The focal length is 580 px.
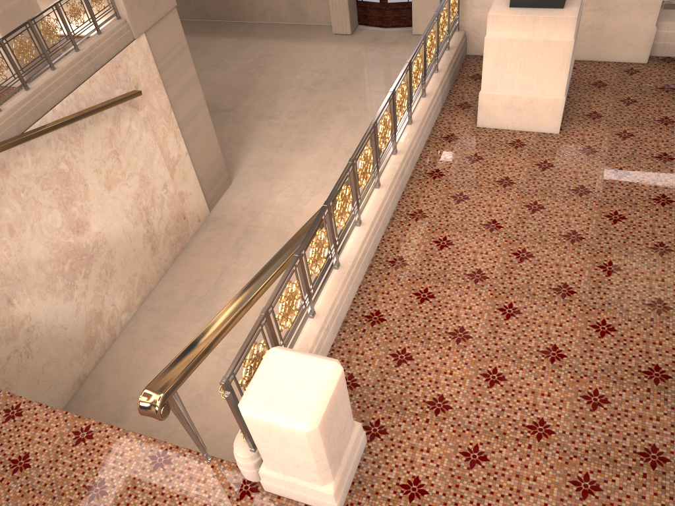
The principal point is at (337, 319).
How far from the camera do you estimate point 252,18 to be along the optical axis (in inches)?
577

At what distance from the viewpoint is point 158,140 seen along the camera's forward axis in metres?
8.17

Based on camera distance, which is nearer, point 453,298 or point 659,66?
point 453,298

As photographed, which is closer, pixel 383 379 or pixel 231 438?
pixel 383 379

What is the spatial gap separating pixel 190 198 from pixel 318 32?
7044mm

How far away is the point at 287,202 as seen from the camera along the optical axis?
9684 millimetres

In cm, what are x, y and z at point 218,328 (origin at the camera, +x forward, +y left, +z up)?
(311, 64, -5)

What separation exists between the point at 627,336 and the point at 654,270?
63cm

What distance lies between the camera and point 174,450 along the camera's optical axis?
3401mm

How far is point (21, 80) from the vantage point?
612cm

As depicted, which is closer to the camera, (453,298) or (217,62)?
(453,298)

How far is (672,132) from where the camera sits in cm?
479

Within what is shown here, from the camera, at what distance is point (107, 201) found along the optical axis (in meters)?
7.48

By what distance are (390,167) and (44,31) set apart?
5.06m

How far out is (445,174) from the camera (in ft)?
15.7

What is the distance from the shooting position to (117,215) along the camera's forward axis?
25.2 ft

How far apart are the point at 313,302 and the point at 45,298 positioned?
183 inches

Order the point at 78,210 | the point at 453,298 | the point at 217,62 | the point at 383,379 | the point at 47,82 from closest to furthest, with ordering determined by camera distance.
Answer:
the point at 383,379 < the point at 453,298 < the point at 47,82 < the point at 78,210 < the point at 217,62

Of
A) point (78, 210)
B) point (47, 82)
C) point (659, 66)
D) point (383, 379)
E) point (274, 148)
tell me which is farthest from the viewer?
point (274, 148)

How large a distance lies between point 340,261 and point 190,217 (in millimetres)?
5979

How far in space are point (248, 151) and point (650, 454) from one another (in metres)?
9.29

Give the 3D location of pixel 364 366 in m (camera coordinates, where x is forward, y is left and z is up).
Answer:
(3.63, -0.17, -0.29)

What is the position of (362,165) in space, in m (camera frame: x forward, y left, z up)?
(3.93, -0.17, 1.05)
